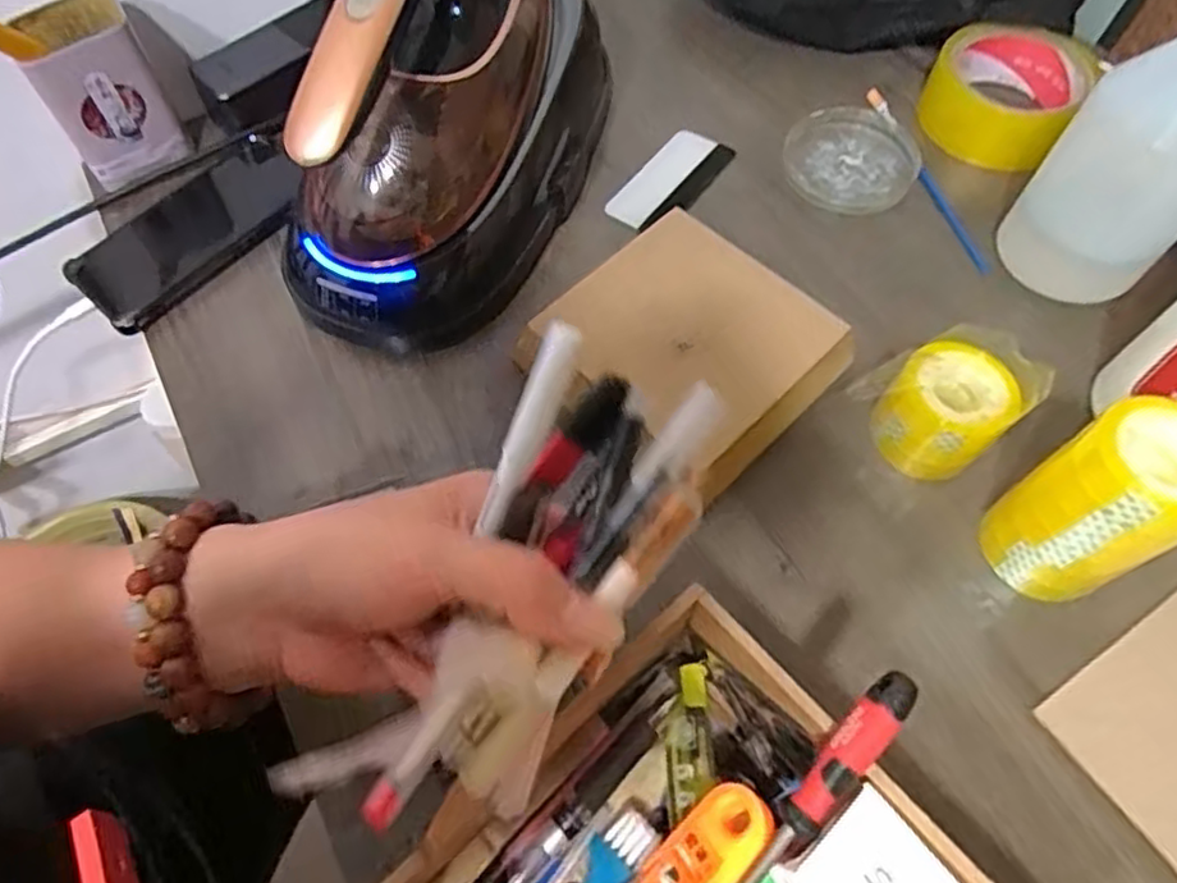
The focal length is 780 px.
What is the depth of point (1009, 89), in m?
0.51
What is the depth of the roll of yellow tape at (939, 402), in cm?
39.7
